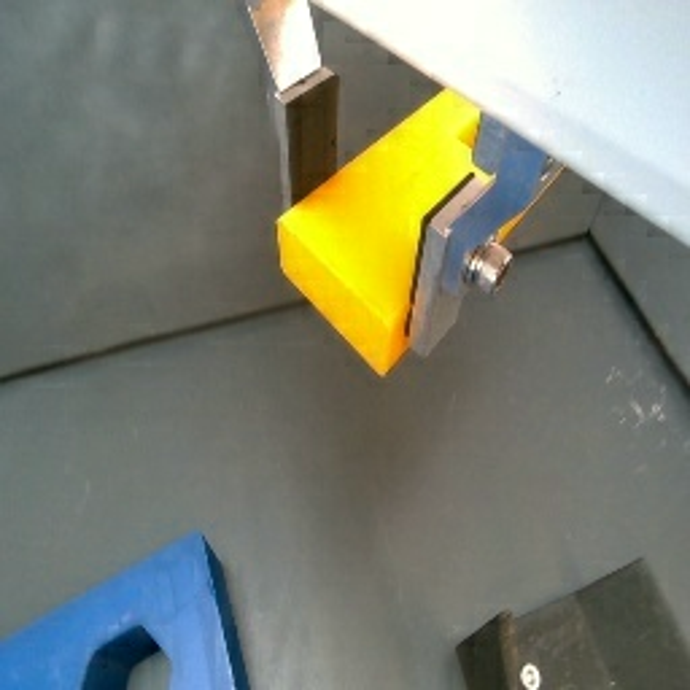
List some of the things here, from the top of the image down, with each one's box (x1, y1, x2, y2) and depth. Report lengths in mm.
1. blue plastic part: [442, 113, 547, 294], 100 mm
2. blue plastic part: [0, 534, 248, 690], 205 mm

